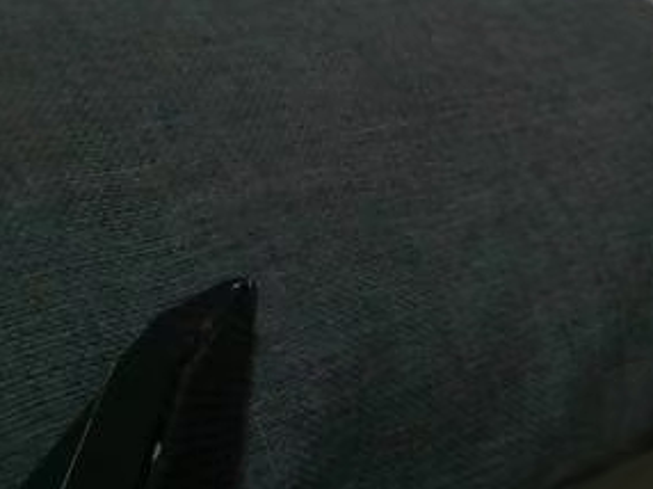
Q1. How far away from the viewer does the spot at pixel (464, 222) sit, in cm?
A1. about 17.2 cm

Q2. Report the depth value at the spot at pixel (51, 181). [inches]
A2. about 5.9 in

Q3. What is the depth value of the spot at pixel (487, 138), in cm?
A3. about 18.7 cm

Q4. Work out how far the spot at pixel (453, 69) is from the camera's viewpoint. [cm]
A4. about 19.8 cm

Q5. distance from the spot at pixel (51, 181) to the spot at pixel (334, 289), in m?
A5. about 0.047 m

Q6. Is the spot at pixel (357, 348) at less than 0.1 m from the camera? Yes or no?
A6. no

